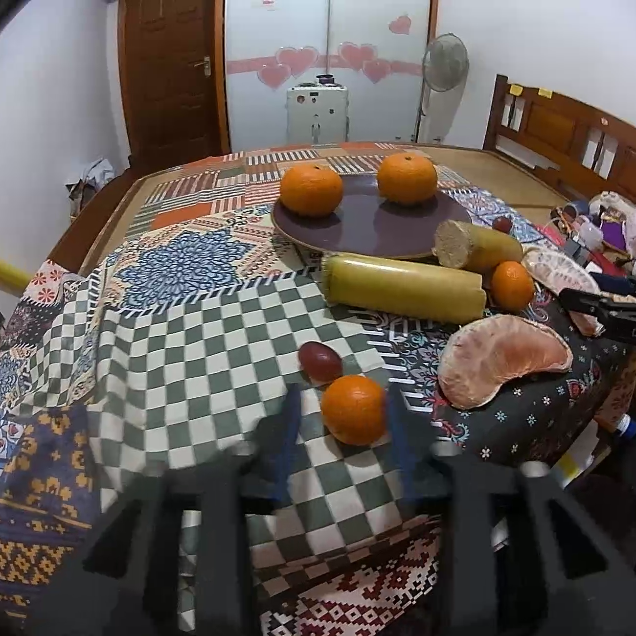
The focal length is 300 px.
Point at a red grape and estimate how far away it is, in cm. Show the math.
Position in the image: (321, 361)
Opposite edges: (303, 372), (335, 351)
Span in pixels = √((335 − 303)² + (372 − 351)²) = 38 px
True span ≈ 2.1 cm
Distance = focal length × true span / span in pixels = 300 × 2.1 / 38 = 16.6 cm
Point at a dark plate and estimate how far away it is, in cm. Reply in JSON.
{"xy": [370, 220], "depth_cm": 28.9}
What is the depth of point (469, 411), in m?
0.151
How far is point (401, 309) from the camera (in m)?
0.188
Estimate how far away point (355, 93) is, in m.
1.707
